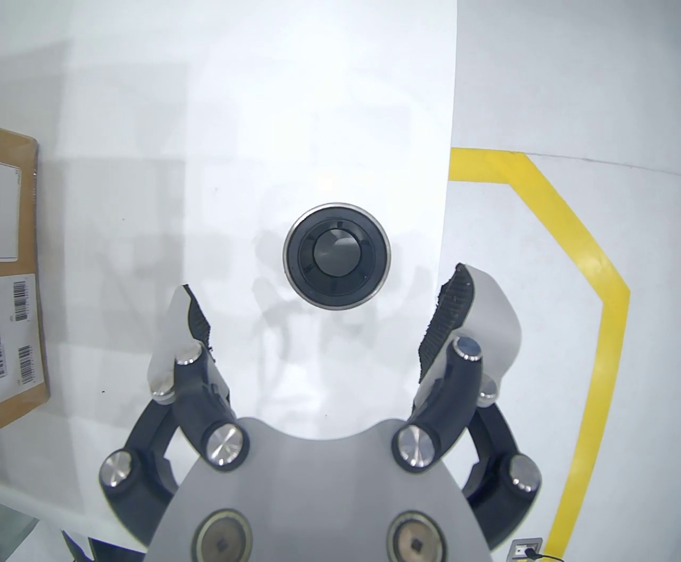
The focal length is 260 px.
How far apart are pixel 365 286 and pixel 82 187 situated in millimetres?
240

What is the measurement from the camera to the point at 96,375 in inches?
8.28

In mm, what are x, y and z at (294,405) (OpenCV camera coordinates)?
(-28, 108, 199)

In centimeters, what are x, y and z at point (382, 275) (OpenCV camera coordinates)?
(2.4, 0.3, 11.7)

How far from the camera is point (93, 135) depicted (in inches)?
7.41

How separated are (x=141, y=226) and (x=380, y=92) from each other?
0.668ft

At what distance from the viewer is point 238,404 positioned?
0.203 m

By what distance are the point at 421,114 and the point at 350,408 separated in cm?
22.2

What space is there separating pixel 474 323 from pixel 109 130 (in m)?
0.275

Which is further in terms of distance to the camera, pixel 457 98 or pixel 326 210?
pixel 457 98

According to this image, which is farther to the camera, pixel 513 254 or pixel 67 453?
pixel 513 254

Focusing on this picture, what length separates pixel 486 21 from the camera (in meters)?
0.676

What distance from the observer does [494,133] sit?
69.7 centimetres

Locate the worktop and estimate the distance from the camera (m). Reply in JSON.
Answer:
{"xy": [320, 106], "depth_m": 0.173}

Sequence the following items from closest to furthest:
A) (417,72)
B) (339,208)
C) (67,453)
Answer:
(339,208) → (417,72) → (67,453)

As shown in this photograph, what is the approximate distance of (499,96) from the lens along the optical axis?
689 millimetres

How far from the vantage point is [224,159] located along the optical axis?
183 mm

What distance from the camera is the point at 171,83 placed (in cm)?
18.0
